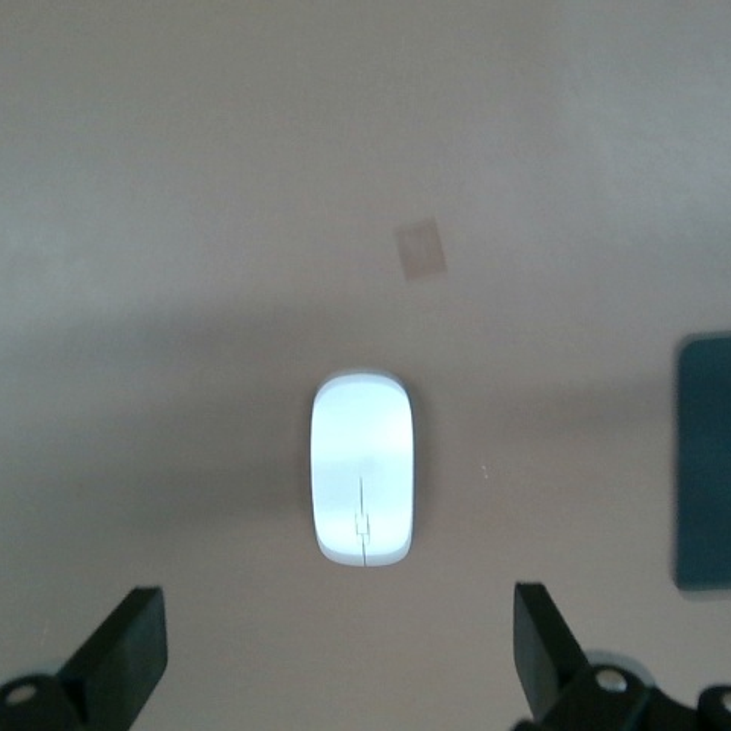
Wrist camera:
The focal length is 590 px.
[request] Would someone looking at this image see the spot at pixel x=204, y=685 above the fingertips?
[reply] Nope
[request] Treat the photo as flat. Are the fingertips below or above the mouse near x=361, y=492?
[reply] Below
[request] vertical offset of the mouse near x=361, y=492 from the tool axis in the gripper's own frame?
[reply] 0.9 in down
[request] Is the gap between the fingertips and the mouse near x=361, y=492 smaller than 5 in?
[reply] Nope
